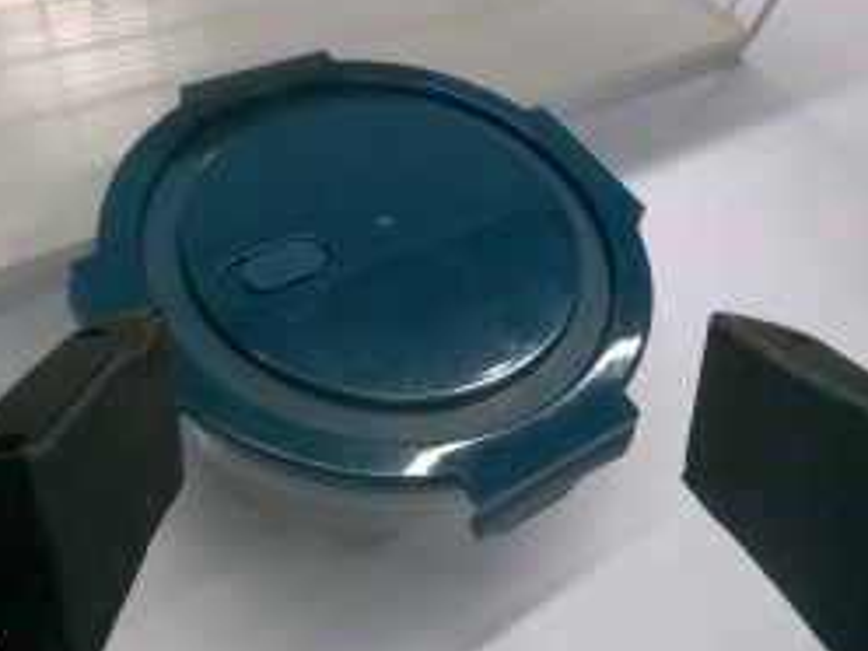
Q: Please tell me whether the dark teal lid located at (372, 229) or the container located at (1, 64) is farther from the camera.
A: container
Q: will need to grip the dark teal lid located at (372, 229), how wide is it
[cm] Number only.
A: 14.2
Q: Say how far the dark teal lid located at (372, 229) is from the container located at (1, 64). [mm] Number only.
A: 196
